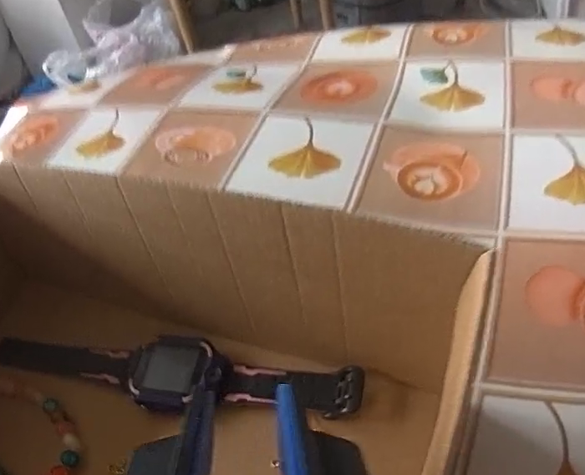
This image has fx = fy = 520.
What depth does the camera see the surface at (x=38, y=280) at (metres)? 0.321 m.
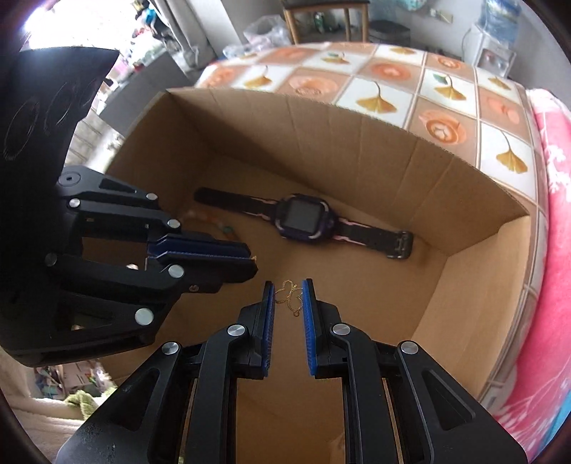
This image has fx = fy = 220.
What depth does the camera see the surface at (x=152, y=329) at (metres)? 0.075 m.
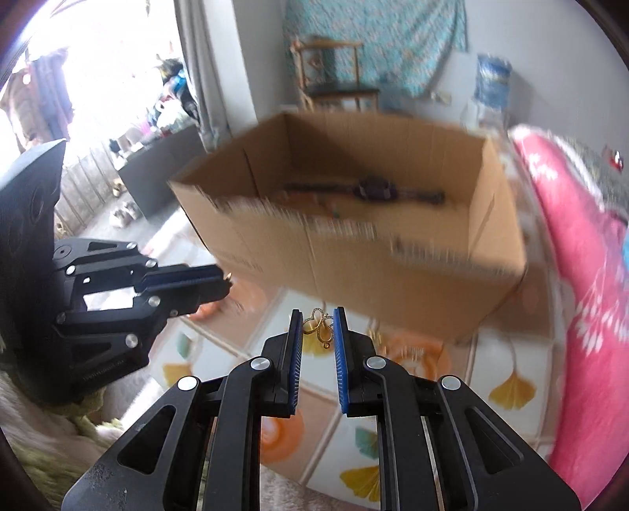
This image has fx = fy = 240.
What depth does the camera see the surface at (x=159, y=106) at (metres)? 1.295 m.
